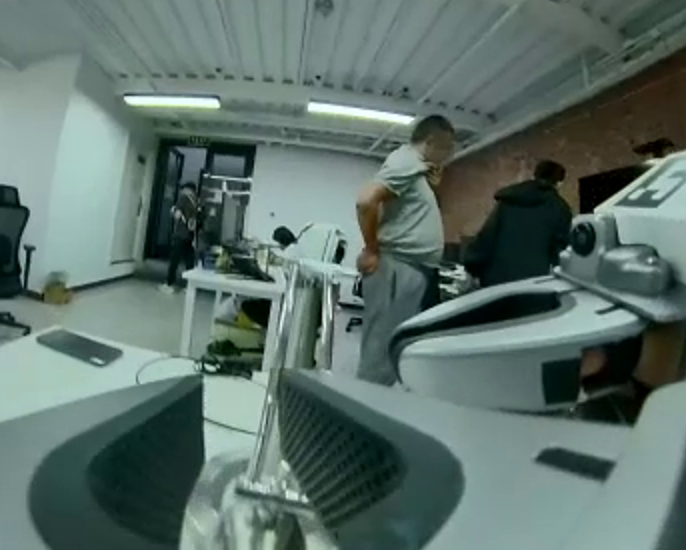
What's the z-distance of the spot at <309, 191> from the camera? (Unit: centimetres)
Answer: It's 463.0 cm away.
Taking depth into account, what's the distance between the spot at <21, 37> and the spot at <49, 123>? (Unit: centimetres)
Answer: I get 107.2 cm.
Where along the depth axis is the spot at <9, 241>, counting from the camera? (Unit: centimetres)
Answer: I'd estimate 134.5 cm.
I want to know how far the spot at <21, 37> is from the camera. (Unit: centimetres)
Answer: Maybe 131.1 cm.
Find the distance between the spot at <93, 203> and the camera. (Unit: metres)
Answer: Its depth is about 2.783 m.
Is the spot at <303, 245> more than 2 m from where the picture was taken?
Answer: yep
